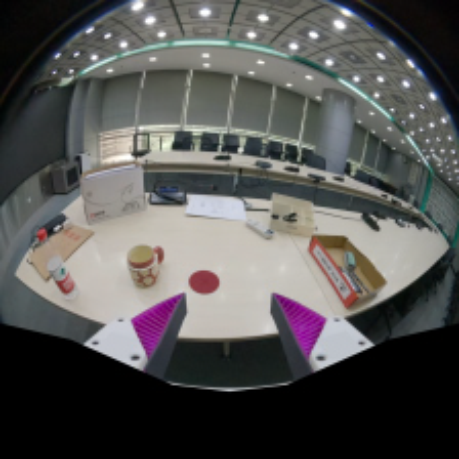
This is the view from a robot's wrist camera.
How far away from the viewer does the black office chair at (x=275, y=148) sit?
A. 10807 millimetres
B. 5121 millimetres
B. 5121 millimetres

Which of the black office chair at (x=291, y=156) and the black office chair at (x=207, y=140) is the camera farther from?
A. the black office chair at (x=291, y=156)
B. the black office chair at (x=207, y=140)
A. the black office chair at (x=291, y=156)

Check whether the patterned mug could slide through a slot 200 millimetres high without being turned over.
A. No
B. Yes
B. Yes

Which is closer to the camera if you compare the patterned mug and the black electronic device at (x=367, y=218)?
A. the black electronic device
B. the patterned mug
B. the patterned mug

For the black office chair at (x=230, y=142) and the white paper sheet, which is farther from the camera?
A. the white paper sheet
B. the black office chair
B. the black office chair

